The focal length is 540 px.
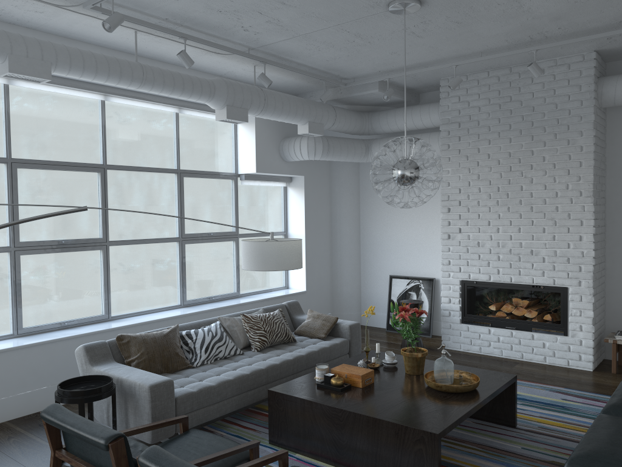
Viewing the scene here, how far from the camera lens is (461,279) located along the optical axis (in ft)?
20.7

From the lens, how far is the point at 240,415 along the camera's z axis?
14.5ft

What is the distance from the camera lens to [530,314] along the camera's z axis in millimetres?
5847

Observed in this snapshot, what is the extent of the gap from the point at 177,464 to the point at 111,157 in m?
21.6

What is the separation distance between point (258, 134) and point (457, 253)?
9.19 feet

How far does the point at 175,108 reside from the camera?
238 inches

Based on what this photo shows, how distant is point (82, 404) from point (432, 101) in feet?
18.1

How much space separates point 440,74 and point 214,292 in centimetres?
2195

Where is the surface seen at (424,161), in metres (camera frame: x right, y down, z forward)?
(0.83, -0.52, 3.91)

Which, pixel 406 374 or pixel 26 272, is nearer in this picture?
pixel 406 374

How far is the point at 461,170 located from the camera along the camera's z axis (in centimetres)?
625

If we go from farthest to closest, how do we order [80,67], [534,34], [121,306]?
[121,306]
[534,34]
[80,67]

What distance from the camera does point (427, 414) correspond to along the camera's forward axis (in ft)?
10.9

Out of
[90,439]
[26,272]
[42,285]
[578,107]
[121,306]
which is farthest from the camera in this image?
[121,306]

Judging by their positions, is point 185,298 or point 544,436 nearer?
point 544,436

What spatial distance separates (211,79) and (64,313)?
17.3 m

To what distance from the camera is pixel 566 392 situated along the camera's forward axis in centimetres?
483

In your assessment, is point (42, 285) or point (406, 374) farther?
point (42, 285)

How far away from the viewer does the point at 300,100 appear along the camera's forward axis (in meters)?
6.14

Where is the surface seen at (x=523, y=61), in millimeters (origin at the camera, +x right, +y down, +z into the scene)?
(2256, -1824, 5725)

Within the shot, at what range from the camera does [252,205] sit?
2761cm

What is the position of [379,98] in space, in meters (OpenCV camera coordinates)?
(0.87, -1.70, 6.79)

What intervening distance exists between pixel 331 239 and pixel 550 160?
3.23 metres
